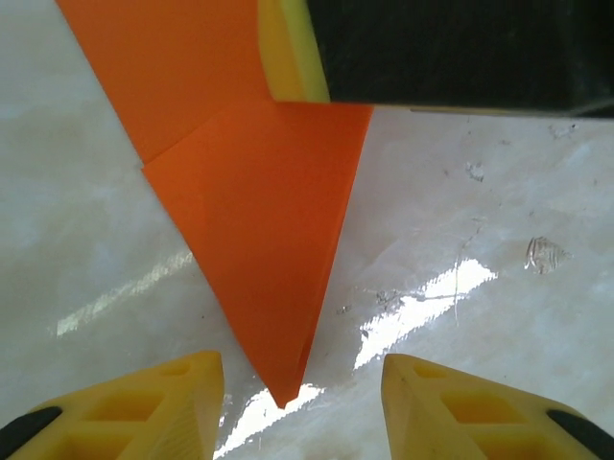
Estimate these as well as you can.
* **jaws-to-thin bright orange paper sheet near (250, 172) translation (centimetres; use signs: + is right and up and forward):** [-1.8, 3.5, 5.2]
